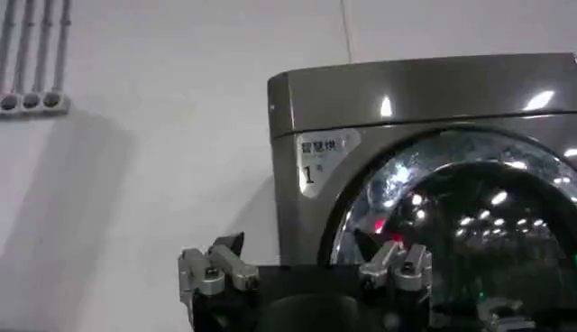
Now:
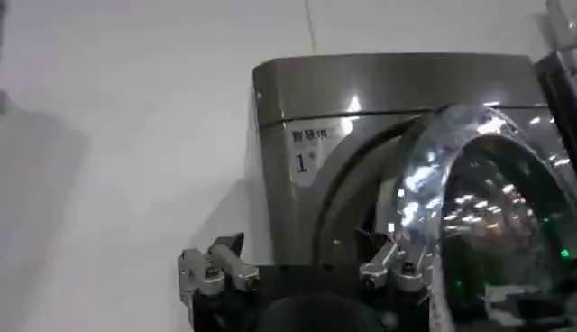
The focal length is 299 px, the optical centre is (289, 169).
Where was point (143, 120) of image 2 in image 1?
[182, 120]
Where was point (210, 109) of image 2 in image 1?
[243, 108]
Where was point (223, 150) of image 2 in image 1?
[254, 148]
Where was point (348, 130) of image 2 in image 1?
[360, 141]
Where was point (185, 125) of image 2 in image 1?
[219, 125]
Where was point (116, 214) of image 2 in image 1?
[159, 207]
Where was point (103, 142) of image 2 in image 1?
[147, 141]
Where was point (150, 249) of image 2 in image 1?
[187, 241]
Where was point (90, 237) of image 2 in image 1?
[137, 228]
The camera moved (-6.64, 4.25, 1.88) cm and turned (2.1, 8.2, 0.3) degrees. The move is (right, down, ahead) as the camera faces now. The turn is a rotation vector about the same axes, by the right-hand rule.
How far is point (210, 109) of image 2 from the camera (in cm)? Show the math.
Match in image 1: (243, 108)
Lens distortion: small
Without the rotation = (243, 108) rotated by (-2.1, -8.2, -0.3) degrees = (198, 118)
Parallax in x = 198 - 210 = -12 px
Pixels from centre = 198 - 289 = -91 px
Depth = (focal length × move right - pixels from centre × move ahead) / parallax = (299 × (-6.64) - (-91) × 1.88) / (-12) = (-1985.36 - (-171.08)) / (-12) = -1814.28 / (-12) = 151.2 cm
